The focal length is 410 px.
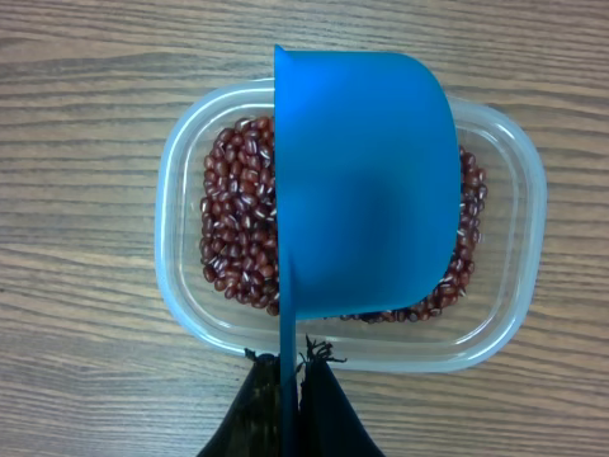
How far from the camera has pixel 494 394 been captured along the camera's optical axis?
0.836ft

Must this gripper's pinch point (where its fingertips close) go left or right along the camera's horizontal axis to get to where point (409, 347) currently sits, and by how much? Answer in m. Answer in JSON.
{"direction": "right", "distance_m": 0.047}

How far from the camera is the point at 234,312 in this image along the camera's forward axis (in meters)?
0.207

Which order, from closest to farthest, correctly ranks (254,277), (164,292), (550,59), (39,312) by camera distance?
(164,292) < (254,277) < (550,59) < (39,312)

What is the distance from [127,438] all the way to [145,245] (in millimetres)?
126

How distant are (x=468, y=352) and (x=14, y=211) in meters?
0.258

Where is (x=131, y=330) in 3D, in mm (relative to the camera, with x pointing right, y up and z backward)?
(-106, -62, -250)

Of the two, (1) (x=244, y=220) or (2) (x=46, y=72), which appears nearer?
(1) (x=244, y=220)

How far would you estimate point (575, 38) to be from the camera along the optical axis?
227 mm

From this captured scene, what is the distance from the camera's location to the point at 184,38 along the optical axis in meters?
0.227

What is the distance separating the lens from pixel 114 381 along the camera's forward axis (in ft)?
0.835

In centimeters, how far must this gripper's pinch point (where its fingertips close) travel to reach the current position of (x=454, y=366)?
10.7

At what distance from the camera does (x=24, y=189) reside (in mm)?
239

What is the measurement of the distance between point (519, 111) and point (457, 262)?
101 mm

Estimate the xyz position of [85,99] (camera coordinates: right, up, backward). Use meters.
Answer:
(-0.125, 0.073, -0.232)

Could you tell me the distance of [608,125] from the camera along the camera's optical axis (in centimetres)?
23.3

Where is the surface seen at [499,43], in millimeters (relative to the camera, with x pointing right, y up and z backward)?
(108, 102, -227)

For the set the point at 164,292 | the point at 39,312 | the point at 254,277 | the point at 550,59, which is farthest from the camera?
the point at 39,312

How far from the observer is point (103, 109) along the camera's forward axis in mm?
232

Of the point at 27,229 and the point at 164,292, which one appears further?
the point at 27,229

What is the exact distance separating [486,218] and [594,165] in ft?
0.311

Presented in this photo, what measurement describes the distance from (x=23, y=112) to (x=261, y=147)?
6.00 inches

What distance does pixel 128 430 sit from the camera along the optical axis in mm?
259

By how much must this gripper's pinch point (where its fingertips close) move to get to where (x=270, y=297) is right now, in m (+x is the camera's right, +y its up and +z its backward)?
(-0.015, 0.001, -0.102)

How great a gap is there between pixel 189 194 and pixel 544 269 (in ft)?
0.680

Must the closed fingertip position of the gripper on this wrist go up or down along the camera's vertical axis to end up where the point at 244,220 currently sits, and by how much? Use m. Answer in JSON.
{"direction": "up", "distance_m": 0.038}
